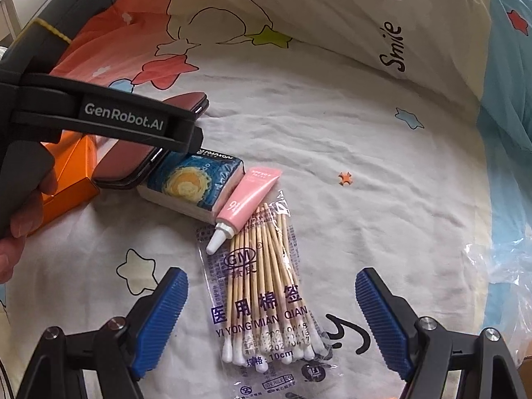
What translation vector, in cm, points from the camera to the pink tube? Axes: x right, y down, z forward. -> (-0.9, -1.5, 16.3)
